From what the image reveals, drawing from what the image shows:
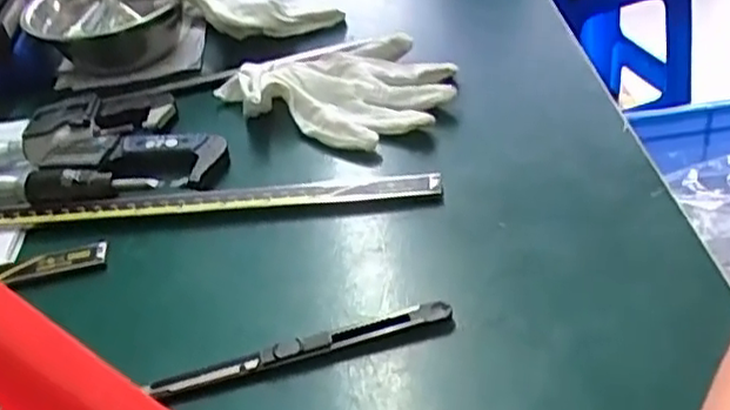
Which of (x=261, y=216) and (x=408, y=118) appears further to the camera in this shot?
(x=408, y=118)

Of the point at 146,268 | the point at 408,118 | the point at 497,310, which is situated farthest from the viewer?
the point at 408,118

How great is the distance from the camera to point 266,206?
40.7 cm

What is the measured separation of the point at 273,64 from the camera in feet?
1.631

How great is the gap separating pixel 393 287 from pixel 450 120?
0.457 feet

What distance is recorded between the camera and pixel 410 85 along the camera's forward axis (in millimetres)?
465

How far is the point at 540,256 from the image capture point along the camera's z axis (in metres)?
0.371

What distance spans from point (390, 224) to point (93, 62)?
276 millimetres

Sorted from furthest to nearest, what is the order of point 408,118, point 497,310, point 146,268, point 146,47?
point 146,47 → point 408,118 → point 146,268 → point 497,310

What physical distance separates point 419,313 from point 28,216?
235 millimetres

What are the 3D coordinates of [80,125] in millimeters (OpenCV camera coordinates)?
(-175, -49, 459)

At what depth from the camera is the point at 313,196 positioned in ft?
1.338

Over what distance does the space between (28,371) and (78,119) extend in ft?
1.003

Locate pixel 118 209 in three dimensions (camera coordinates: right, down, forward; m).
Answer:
(-0.138, 0.003, 0.416)

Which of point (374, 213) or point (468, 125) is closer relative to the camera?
point (374, 213)

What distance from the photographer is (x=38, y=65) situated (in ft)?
1.755

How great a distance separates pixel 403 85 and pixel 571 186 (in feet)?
0.405

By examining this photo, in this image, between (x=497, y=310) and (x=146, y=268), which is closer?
(x=497, y=310)

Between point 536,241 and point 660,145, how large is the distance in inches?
19.56

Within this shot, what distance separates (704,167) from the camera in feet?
2.449

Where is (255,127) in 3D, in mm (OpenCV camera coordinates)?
(-70, -50, 480)

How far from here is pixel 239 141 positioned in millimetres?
473

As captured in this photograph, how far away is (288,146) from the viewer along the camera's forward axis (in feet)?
1.507
